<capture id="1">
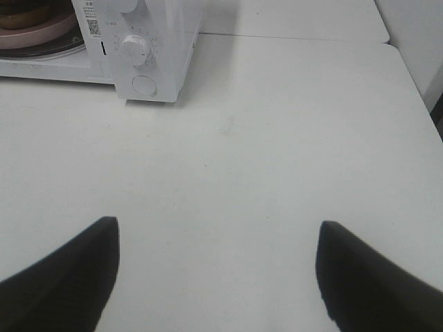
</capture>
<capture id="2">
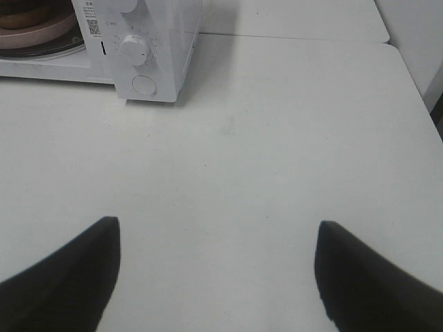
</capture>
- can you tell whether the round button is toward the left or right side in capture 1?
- Left.
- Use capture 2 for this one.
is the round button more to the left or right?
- Left.
